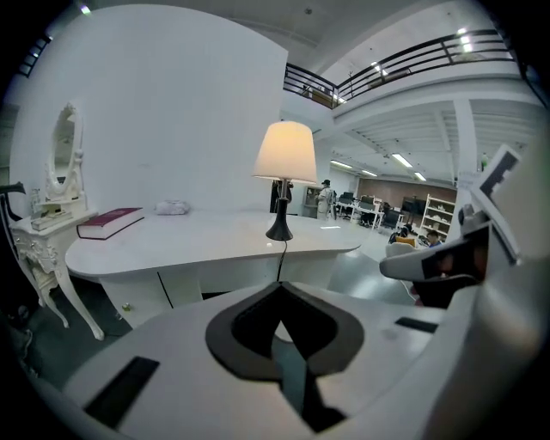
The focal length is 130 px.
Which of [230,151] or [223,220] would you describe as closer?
[223,220]

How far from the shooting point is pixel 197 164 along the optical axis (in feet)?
2.107

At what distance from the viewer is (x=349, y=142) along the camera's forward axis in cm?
330.3

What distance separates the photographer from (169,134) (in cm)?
53.3

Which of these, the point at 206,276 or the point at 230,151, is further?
the point at 206,276

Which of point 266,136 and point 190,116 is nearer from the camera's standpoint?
point 266,136

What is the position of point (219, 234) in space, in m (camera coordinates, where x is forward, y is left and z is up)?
(0.434, 0.200, -0.052)

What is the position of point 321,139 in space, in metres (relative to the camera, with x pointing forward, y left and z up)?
(3.822, -1.515, 2.681)

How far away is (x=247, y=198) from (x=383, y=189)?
6.733m

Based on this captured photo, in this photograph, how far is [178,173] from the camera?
24.25 inches

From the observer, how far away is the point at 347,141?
329.4 centimetres

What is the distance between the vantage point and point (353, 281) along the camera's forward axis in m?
1.328

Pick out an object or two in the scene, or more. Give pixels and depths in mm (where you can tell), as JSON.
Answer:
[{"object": "mirror", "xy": [63, 164]}, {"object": "lamp", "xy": [285, 154], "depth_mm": 327}]

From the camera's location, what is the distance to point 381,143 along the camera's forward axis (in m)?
2.853

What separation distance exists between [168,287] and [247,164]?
0.724 metres

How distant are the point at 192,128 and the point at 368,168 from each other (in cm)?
643.7

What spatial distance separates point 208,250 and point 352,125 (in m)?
3.284

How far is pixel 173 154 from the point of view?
57.4 centimetres
